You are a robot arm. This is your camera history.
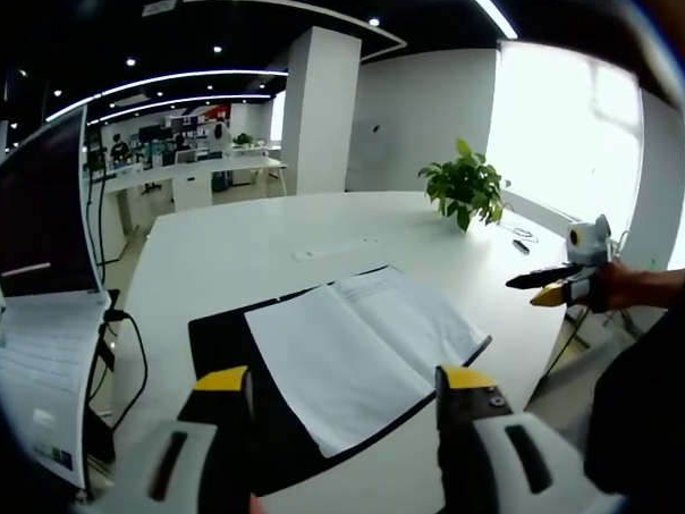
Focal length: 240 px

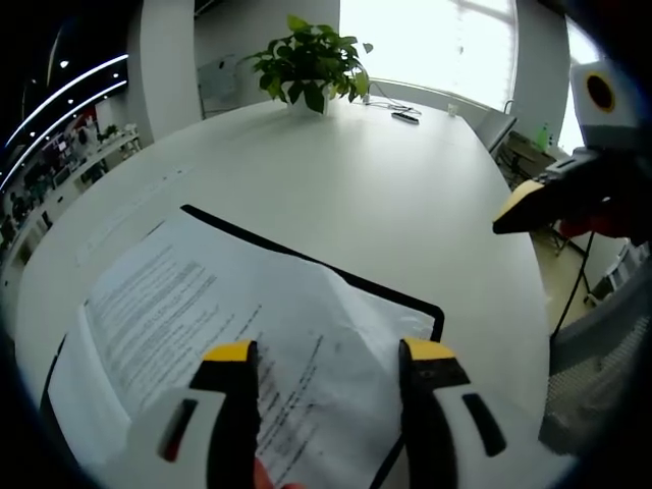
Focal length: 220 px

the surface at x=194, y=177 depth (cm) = 30.2
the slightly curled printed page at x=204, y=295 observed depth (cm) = 14.2
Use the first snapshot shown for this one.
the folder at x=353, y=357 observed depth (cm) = 34.5
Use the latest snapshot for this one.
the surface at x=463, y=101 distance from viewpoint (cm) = 138.3
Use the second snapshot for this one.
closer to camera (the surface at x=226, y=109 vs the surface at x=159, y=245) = surface at x=159, y=245
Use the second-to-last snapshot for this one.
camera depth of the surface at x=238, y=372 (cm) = 9.5
